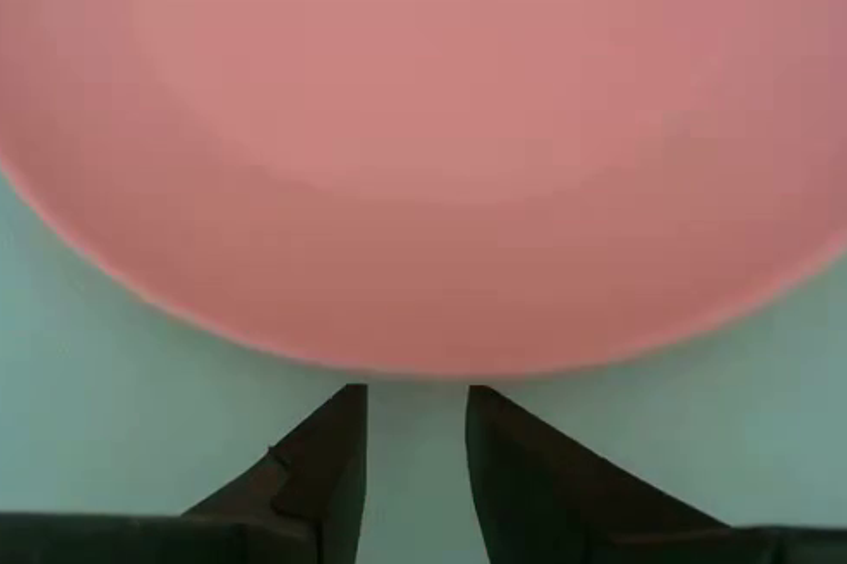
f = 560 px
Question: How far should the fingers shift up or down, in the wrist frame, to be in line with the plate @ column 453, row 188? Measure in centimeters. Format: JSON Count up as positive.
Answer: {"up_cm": 3.9}

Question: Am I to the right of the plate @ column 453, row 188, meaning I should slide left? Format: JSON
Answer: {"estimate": false}

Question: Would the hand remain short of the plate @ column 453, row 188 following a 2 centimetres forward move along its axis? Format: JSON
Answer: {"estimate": true}

